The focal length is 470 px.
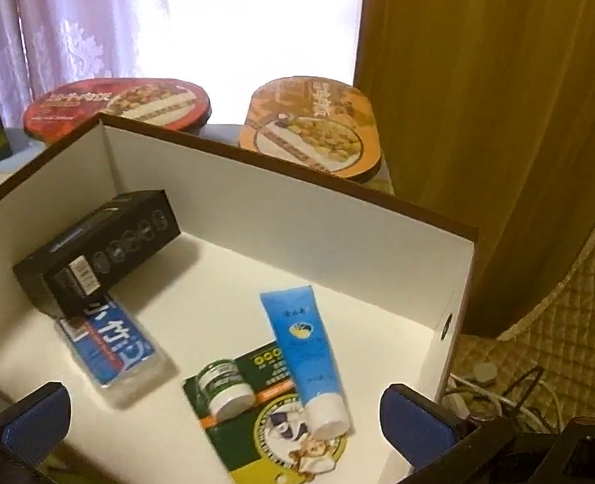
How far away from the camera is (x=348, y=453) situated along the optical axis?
1.025 feet

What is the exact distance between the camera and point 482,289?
2.834ft

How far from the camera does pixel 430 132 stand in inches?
24.87

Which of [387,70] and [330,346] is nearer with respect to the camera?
[330,346]

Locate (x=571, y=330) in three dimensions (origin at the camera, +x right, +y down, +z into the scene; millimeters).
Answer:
(466, 136, 695)

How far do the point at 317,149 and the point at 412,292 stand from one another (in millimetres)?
151

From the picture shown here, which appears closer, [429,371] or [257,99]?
[429,371]

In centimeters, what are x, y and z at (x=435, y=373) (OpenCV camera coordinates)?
(8.5, 7.7, 27.2)

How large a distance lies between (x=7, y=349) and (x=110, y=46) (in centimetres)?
122.8

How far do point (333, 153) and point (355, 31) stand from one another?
224 mm

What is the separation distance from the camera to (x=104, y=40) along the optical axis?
128.0 centimetres

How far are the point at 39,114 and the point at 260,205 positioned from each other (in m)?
0.27

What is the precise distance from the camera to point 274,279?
422 millimetres

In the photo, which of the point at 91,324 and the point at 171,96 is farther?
the point at 171,96

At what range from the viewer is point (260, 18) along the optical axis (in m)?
1.26

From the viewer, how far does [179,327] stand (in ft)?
1.24

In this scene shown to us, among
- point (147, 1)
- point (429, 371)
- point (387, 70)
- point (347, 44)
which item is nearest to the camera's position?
point (429, 371)

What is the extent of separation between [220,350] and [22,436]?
28.3 centimetres

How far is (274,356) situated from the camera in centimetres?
36.4

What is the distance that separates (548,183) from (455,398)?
37.0cm

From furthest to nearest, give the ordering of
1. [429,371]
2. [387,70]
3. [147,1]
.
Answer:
[147,1] > [387,70] > [429,371]

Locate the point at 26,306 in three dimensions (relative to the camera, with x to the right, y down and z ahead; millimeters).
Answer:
(-237, 55, 369)

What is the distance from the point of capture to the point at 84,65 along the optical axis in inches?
50.29
